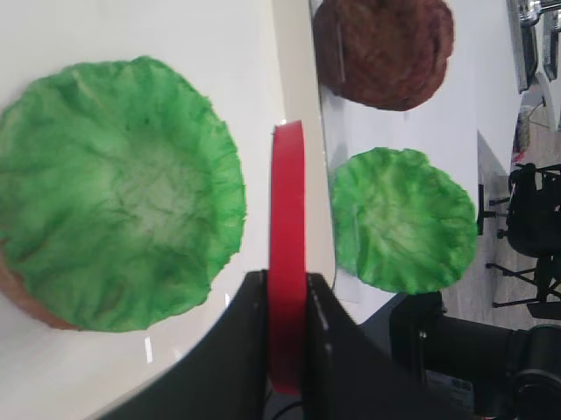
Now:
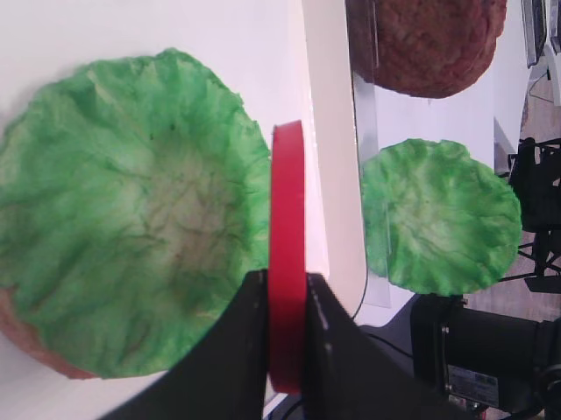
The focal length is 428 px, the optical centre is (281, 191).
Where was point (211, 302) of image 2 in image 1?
[180, 276]
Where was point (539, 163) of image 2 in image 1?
[541, 189]
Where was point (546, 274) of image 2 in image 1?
[548, 300]
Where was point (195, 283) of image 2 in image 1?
[164, 256]
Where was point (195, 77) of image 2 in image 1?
[167, 81]
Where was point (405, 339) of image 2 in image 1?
[383, 341]
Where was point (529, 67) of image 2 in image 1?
[521, 93]
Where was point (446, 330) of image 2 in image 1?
[424, 335]
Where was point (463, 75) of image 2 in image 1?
[416, 89]
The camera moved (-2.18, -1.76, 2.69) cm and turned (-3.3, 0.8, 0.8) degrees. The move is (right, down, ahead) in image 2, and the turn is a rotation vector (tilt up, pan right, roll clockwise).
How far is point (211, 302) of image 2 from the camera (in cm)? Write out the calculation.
In image 1: (180, 276)
Lens distortion: small
Corrected for the turn = (180, 276) rotated by (3.3, -0.8, -0.8) degrees = (176, 252)
Shift in y = 252 - 302 = -50 px
Pixels from centre = 252 - 191 = 61 px
Depth = (focal length * move down - pixels from centre * move ahead) / shift = (428 * (-1.76) - 61 * 2.69) / (-50) = (-753.28 - 164.09) / (-50) = -917.37 / (-50) = 18.3 cm
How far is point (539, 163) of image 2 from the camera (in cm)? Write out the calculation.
In image 1: (541, 189)
Lens distortion: small
Corrected for the turn = (541, 189) rotated by (3.3, -0.8, -0.8) degrees = (533, 161)
Shift in x = 533 - 539 = -6 px, too small to triangulate
Depth: about 277.5 cm
